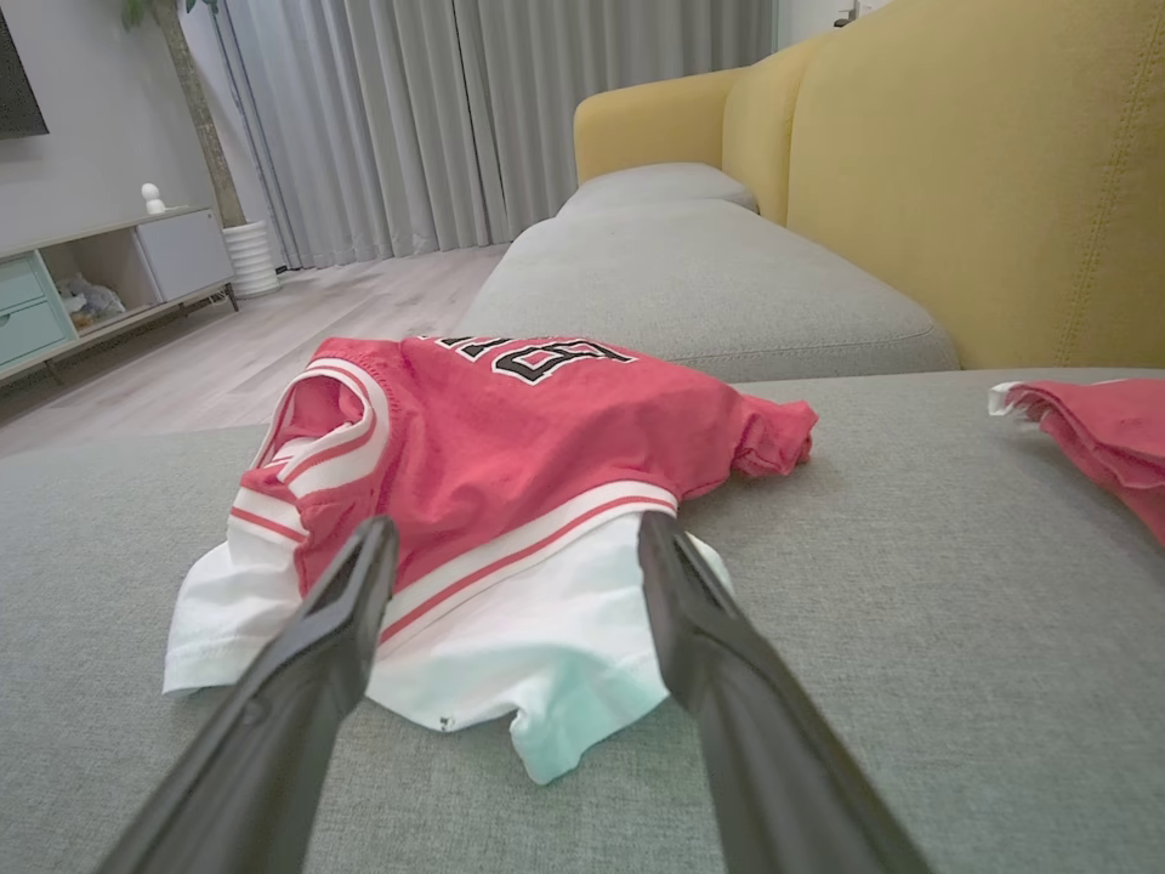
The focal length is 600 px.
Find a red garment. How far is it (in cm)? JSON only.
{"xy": [505, 441], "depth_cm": 25.8}
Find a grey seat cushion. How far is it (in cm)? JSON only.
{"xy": [678, 281], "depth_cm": 72.3}
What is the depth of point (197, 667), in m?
0.220
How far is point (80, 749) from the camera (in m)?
0.217
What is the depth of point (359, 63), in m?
3.271
